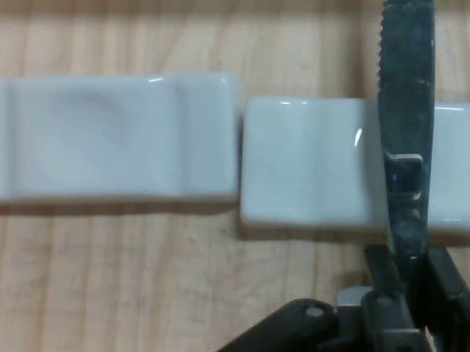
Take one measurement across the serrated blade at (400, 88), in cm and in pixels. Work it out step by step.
Physical size ≈ 1.5 cm
Endpoints: (380, 88), (434, 90)
Apparent size = √((434 - 380)² + (90 - 88)²) = 54 px
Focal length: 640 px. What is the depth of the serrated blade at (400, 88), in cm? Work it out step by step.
Distance from the camera = focal length × physical size / apparent size = 640 × 1.5 / 54 = 17.8 cm
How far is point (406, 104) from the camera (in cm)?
18.2
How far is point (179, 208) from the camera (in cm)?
23.9
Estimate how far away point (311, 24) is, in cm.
24.9
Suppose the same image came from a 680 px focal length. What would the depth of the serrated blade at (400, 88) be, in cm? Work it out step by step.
Distance from the camera = focal length × physical size / apparent size = 680 × 1.5 / 54 = 18.9 cm
